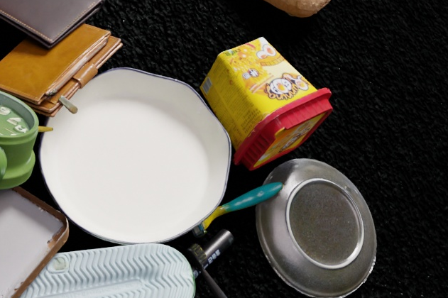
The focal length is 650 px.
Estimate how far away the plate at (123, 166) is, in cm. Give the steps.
Endpoints: (38, 153), (231, 153)
Physical size ≈ 21.0 cm
Size in the image = 231 - 38 = 193 px
Depth = focal length × physical size / size in the image = 650 × 21.0 / 193 = 70.7 cm
